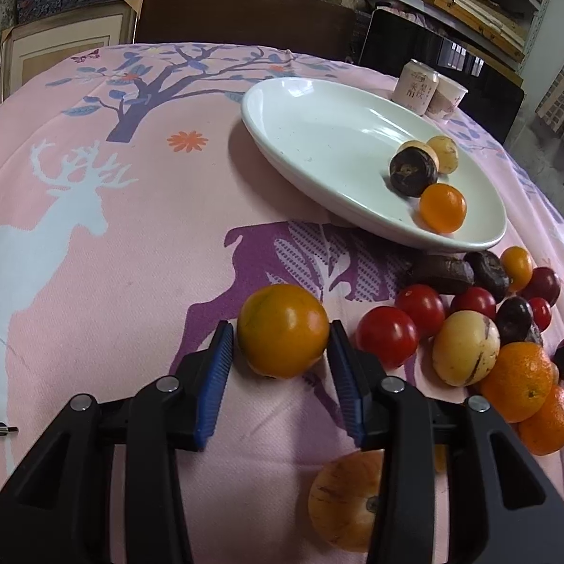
To place the white plate at pixel <331, 137> at the glossy red tomato at pixel <475, 299>, which direction across the image would it travel, left or right?

Right

From the white plate at pixel <331, 137>, in which camera directions and by how much does the orange tomato at pixel <283, 329> lie? Left/right, up/down, forward/back please. Report lengths in inches.

Left: 1.9 in, down: 5.5 in, back: 6.1 in

Is the orange tomato at pixel <283, 329> over 0.67 in across? Yes or no?

Yes

